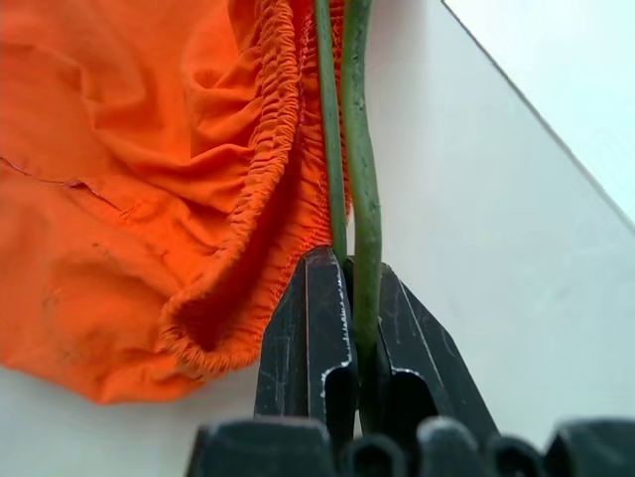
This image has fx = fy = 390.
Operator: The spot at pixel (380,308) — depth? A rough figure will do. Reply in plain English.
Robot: Close to 7 centimeters.
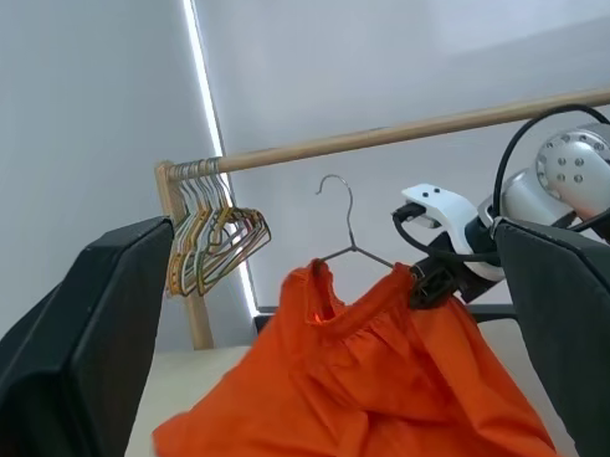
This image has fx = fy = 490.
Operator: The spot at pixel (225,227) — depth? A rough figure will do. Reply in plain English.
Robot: Close to 84 centimeters.
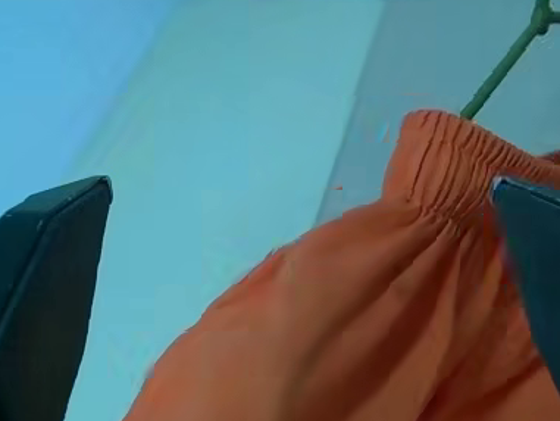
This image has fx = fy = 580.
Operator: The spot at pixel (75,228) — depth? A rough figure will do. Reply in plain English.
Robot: Close to 8 centimeters.
